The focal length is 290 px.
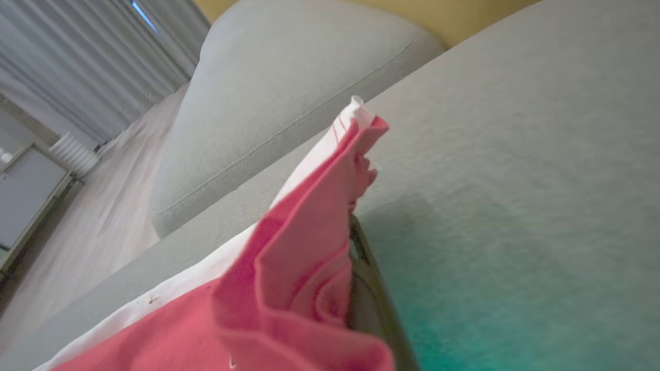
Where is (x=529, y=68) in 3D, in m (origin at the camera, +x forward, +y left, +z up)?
(0.199, -0.139, 0.082)

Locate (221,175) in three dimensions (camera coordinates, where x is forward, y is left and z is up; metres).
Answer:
(0.435, 0.164, 0.014)

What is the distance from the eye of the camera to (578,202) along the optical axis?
0.392 ft

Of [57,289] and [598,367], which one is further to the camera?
[57,289]

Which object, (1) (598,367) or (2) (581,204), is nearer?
(1) (598,367)

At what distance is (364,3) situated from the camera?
0.648 metres

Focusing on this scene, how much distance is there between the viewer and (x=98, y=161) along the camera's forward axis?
2789mm

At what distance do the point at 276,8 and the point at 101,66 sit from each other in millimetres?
2933

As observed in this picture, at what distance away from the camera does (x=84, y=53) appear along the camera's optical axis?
9.158 ft

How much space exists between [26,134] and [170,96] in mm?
1291

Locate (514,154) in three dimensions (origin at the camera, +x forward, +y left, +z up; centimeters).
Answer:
(15.2, -9.8, 1.7)

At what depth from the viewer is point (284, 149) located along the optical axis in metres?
0.430

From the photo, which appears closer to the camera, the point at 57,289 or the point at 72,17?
the point at 57,289

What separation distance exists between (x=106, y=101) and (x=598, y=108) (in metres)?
3.959

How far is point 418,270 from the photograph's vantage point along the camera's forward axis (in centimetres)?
13.2

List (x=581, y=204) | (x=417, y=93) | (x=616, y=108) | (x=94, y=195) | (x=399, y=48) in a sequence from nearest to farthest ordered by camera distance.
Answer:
1. (x=581, y=204)
2. (x=616, y=108)
3. (x=417, y=93)
4. (x=399, y=48)
5. (x=94, y=195)

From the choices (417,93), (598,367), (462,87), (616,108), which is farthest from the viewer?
(417,93)

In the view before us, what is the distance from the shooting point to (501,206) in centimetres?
13.4

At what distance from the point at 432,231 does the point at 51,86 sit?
4.076 m

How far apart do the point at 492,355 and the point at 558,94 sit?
0.155 m

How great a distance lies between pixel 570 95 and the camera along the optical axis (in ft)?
0.534

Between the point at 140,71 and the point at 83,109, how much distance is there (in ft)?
2.492

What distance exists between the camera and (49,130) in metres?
2.514
